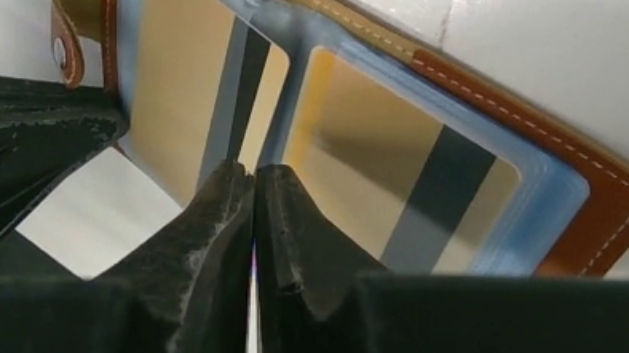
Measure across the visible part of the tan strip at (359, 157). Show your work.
Real size: about 3.7 cm
Edge pixels: (292, 125), (414, 184)
Apparent size = sqrt((414 - 292)^2 + (184 - 125)^2) = 136 px
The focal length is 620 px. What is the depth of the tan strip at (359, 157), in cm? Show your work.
Depth = focal length * real size / apparent size = 620 * 3.7 / 136 = 16.9 cm
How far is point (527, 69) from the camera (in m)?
0.13
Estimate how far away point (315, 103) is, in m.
0.16
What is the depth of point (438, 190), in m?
0.15
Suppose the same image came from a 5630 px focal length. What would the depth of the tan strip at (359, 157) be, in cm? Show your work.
Depth = focal length * real size / apparent size = 5630 * 3.7 / 136 = 153.2 cm
